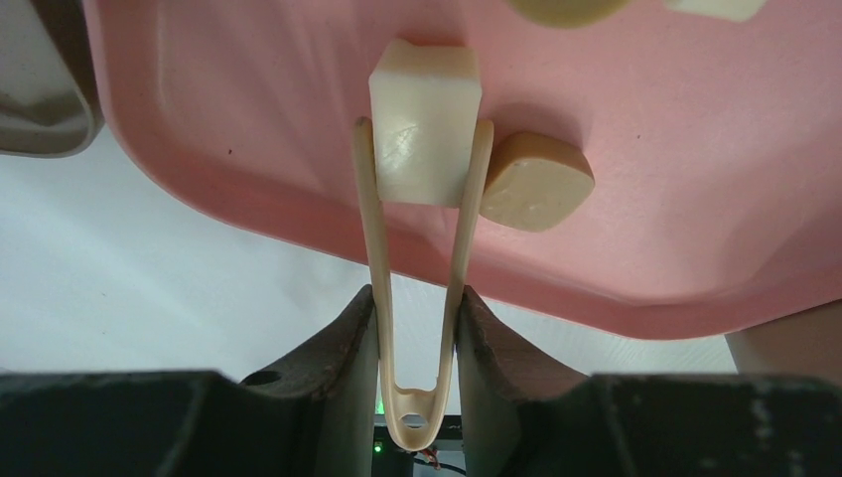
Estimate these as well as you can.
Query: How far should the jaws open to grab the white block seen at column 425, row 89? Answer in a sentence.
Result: To fit around the white block seen at column 425, row 89, the fingers should spread 2.1 cm.
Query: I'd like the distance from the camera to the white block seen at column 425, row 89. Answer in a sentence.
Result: Measured from the camera, the white block seen at column 425, row 89 is 8.3 cm away.
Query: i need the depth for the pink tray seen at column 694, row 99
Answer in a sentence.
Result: Seen from the camera, the pink tray seen at column 694, row 99 lies at a depth of 9.6 cm.
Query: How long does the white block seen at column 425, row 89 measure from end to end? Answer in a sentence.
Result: The longest side of the white block seen at column 425, row 89 is approximately 3.5 cm.
